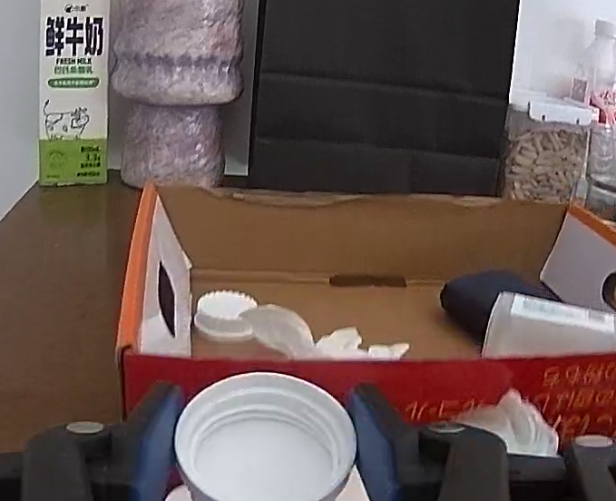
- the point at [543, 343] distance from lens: 32 centimetres
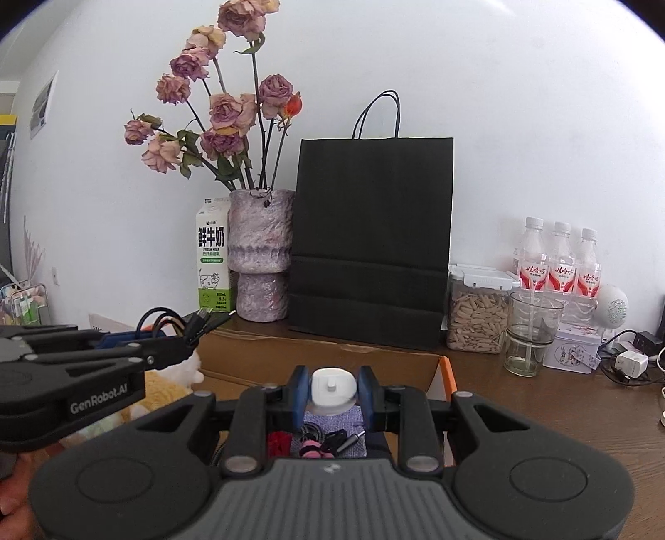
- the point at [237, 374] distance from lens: 35 centimetres
